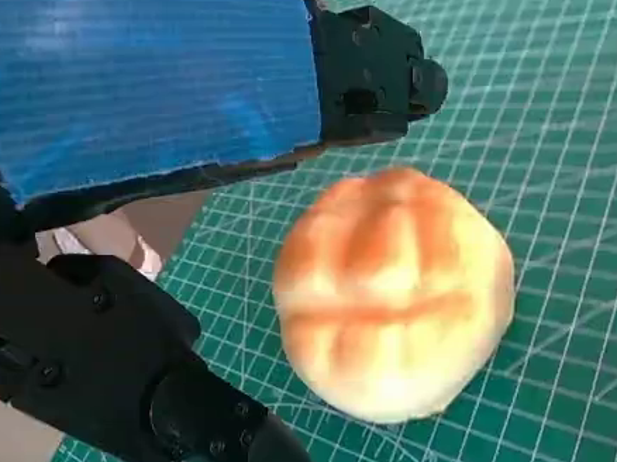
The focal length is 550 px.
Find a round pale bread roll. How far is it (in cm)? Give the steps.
Position in the image: (393, 292)
Opposite edges: (308, 386), (470, 202)
Size in pixels = √((470 - 308)² + (386 - 202)²) = 245 px
Actual size ≈ 7.4 cm
Depth = focal length × actual size / size in pixels = 550 × 7.4 / 245 = 16.6 cm
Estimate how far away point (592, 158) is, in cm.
19.4
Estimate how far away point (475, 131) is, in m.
0.226
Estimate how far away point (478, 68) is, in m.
0.245
